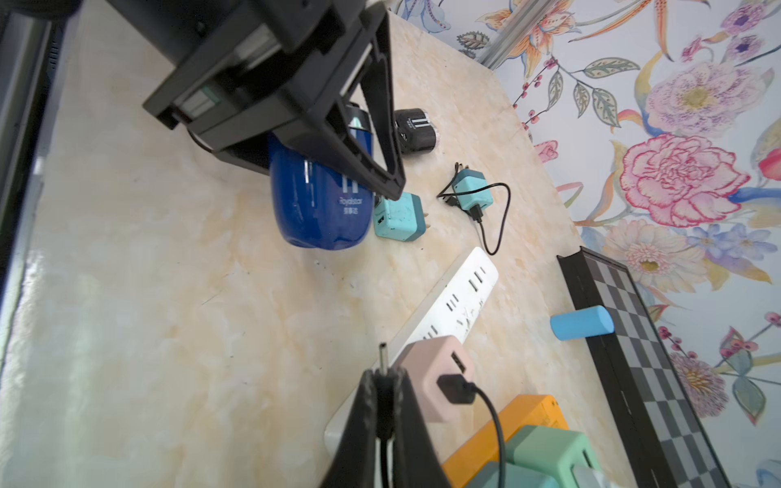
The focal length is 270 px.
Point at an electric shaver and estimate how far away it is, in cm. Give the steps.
Position in the image: (317, 203)
Edge pixels: (270, 183), (365, 235)
Size in pixels = √((365 − 270)² + (235 − 183)²) = 108 px
Real size ≈ 4.9 cm
Distance from the camera = focal length × real size / size in pixels = 270 × 4.9 / 108 = 12.2 cm
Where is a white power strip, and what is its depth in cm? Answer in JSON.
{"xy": [465, 291], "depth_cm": 26.0}
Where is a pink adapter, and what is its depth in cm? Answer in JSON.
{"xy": [436, 375], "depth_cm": 14.8}
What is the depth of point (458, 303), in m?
0.25
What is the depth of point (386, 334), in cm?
22.4
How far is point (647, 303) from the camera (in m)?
0.49
